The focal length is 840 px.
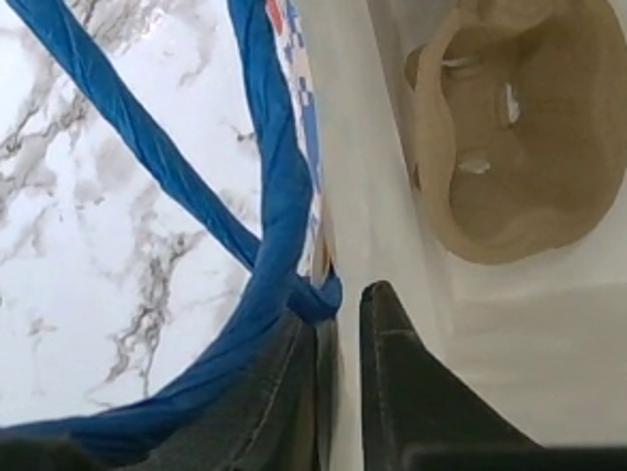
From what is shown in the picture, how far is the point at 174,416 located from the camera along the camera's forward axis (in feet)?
0.288

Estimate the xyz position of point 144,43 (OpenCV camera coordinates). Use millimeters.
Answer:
(-81, -92, 406)

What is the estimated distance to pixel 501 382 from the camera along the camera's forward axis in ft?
1.212

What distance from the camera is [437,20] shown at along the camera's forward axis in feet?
1.174

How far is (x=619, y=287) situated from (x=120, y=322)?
260 millimetres

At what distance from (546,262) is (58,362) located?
0.277 meters

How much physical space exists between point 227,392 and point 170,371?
383 mm

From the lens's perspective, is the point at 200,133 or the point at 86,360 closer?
the point at 200,133

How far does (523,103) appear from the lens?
1.149 feet

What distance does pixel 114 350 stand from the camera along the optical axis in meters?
0.472

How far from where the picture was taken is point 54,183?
0.447 metres

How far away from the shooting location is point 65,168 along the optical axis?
442 mm

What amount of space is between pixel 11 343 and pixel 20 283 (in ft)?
0.128

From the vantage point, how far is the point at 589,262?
14.93 inches

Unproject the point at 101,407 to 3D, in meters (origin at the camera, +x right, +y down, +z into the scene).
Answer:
(-0.118, 0.097, 0.488)

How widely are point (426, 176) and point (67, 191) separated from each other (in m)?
0.222

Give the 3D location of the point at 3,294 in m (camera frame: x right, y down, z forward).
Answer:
(-0.171, 0.032, 0.481)

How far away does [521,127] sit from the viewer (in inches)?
13.85

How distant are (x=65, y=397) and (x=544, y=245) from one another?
297 mm
